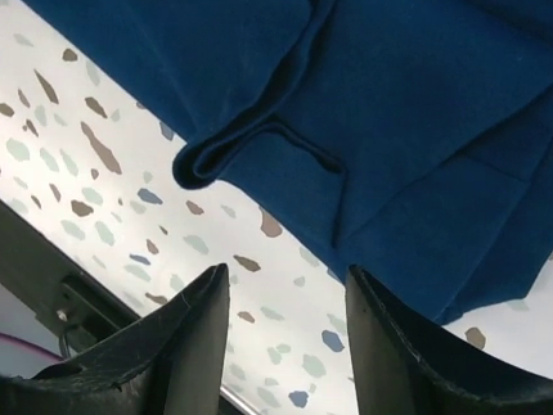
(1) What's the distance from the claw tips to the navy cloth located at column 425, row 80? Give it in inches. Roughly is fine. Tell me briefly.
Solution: 3 inches.
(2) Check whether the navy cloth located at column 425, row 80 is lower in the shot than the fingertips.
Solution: No.
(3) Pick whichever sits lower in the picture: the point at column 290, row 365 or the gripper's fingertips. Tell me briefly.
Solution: In the picture, the point at column 290, row 365 appears lower than the gripper's fingertips.
